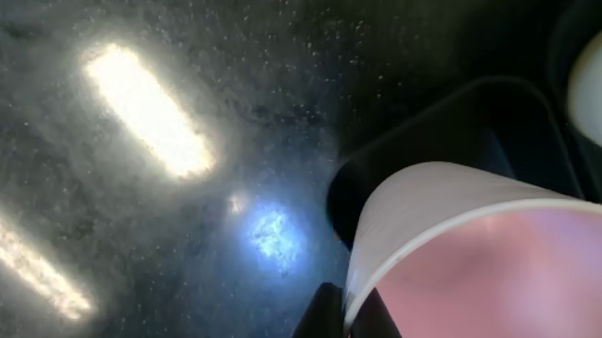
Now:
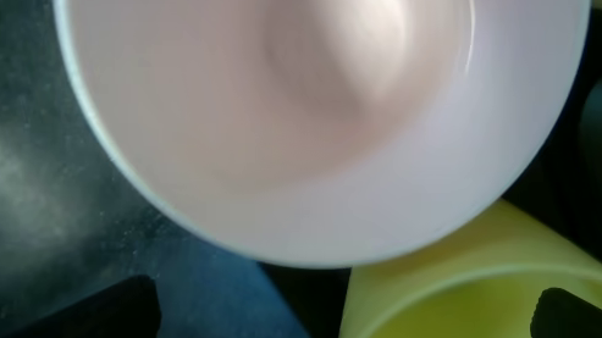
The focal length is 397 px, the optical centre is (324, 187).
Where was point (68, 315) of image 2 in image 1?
on the gripper
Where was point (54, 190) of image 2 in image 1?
[230, 309]
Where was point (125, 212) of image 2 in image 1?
[287, 319]
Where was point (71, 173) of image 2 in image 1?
[246, 295]
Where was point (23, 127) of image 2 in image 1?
[210, 266]
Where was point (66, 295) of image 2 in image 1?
out of view
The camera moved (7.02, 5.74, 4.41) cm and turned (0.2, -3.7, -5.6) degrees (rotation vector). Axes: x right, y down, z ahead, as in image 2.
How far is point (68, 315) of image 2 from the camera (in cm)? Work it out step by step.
Match in image 1: it moves with the camera, so can't triangulate
Estimated depth ≈ 7.8 cm
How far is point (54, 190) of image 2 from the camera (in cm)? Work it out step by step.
Match in image 1: (230, 309)
Lens distortion: small
With the camera's turn undone = (230, 309) rotated by (-0.2, 3.7, 5.6) degrees = (245, 300)
Shift in x = 245 - 54 = 191 px
Pixels from centre = 245 - 324 = -79 px
Depth = (focal length · move right - pixels from centre · move ahead) / shift = (397 · 7.02 - (-79) · 4.41) / 191 = (2786.94 - (-348.39)) / 191 = 3135.33 / 191 = 16.4 cm
